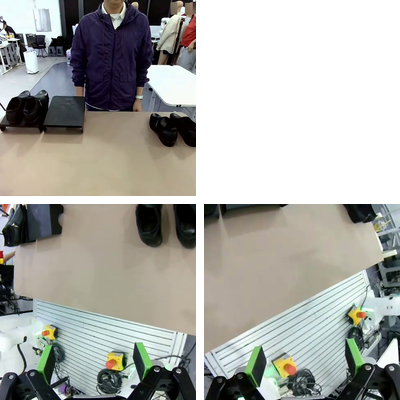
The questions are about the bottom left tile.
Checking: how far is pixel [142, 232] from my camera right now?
approx. 366 mm
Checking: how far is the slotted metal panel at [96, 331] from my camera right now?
approx. 779 mm
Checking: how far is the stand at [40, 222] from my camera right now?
approx. 634 mm
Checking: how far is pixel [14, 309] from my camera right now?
approx. 3014 mm
